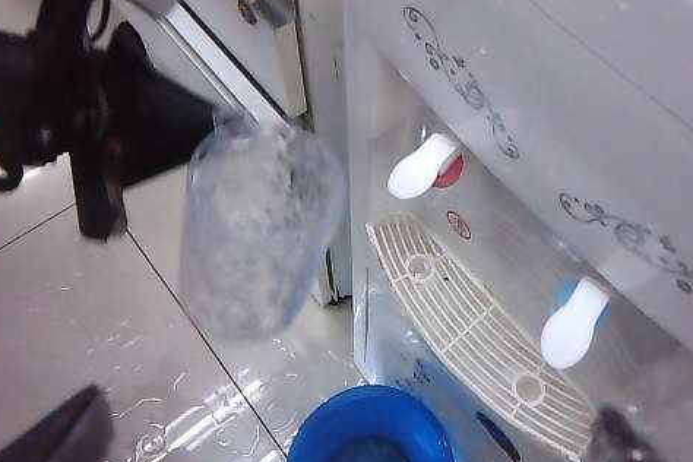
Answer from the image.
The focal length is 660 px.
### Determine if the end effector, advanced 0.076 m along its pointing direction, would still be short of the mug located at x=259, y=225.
yes

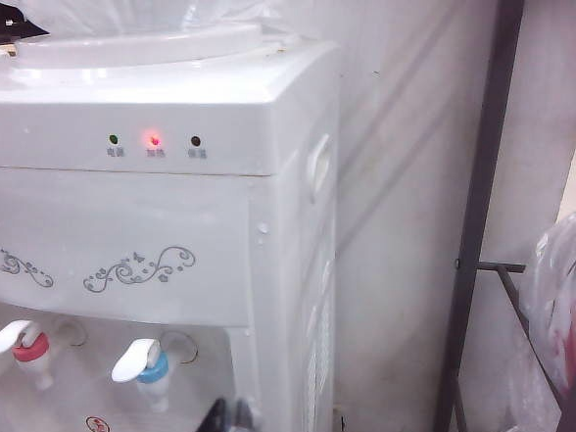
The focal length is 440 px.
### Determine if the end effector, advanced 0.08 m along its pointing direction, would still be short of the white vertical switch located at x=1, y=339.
yes

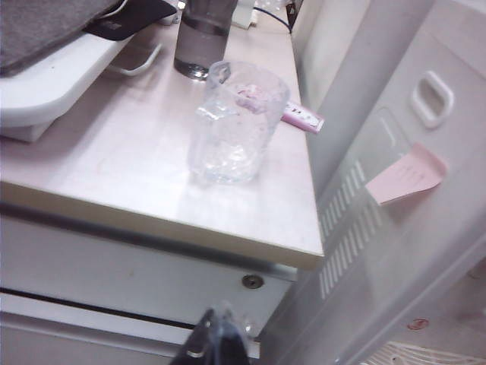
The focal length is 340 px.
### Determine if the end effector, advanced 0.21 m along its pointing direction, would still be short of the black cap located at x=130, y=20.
yes

